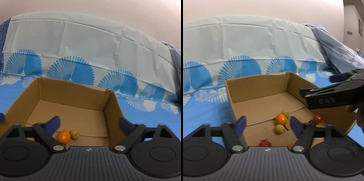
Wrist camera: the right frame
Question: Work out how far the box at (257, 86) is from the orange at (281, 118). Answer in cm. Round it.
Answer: around 17 cm

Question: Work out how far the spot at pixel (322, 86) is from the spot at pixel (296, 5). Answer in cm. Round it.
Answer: around 83 cm

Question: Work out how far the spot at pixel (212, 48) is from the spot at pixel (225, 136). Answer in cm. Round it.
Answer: around 54 cm

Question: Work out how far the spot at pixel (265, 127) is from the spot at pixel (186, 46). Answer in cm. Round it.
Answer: around 55 cm

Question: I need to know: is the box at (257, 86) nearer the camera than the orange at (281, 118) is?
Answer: nope

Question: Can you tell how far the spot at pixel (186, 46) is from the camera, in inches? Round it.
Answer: around 14 in

